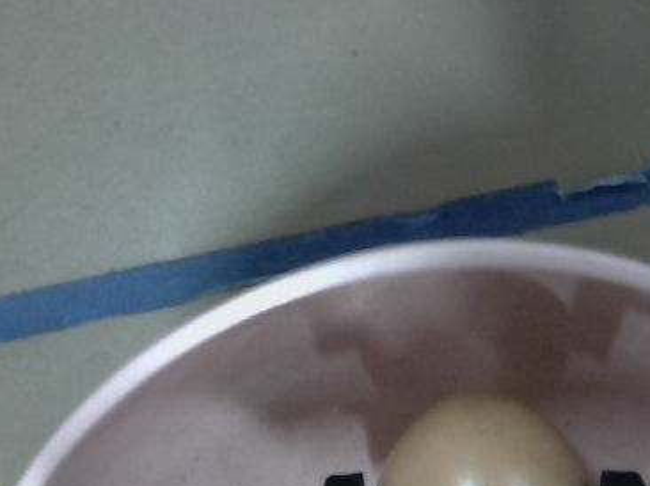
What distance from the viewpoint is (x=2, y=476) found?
0.195 m

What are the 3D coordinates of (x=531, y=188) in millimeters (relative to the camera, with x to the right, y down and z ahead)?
(43, -11, 169)

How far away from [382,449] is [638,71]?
9.6cm

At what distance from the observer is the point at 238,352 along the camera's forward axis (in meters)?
0.164

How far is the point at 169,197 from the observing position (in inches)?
7.01

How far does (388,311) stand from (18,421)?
0.090m

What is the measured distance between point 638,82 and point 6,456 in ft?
0.526

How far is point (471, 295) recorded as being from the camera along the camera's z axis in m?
0.159

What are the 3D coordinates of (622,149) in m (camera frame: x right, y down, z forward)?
(0.062, -0.019, 0.165)

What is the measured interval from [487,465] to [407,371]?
0.106 ft

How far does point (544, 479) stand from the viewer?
138 mm

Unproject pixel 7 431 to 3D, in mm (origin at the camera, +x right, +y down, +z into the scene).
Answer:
(-70, 42, 193)

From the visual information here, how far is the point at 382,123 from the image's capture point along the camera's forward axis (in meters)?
0.170

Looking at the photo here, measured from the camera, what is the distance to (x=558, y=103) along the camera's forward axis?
16.5 centimetres

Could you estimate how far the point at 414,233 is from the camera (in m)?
0.174

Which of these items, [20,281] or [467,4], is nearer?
[467,4]

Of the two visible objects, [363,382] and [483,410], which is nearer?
[483,410]

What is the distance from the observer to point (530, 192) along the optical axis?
0.169m

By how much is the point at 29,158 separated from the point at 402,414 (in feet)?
0.310

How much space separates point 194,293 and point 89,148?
0.123ft
